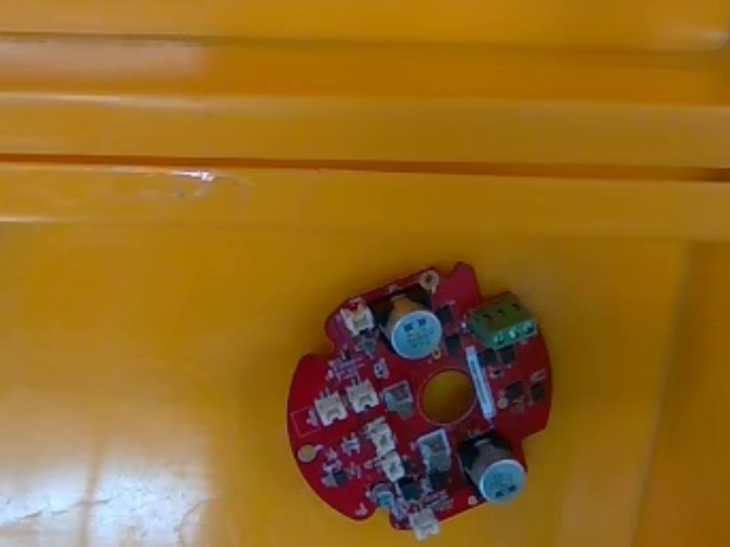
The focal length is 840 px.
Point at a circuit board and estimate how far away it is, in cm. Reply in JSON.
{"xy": [382, 416], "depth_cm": 27.1}
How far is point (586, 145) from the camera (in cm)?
19.4
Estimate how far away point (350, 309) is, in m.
0.260
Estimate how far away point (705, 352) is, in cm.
26.7
